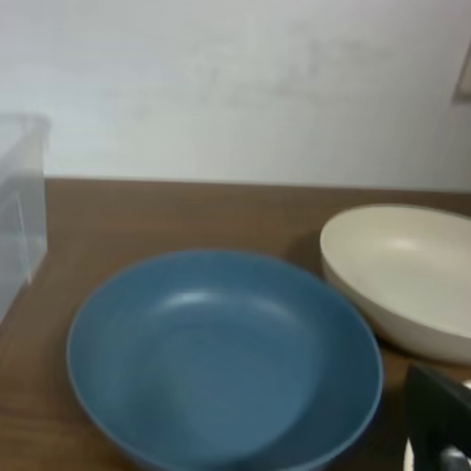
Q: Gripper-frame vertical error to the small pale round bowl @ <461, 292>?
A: 148 millimeters down
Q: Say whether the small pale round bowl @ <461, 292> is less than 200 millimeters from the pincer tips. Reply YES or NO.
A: NO
